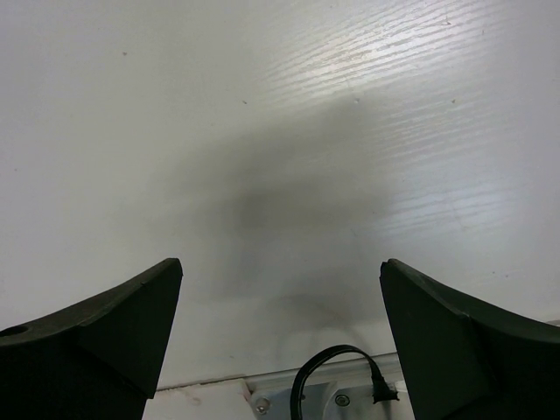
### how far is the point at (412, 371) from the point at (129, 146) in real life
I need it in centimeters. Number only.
20.1

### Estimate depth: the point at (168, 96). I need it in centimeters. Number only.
20.5

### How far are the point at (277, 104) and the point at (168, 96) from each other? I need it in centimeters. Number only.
6.7

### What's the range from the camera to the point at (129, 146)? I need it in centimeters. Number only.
21.9

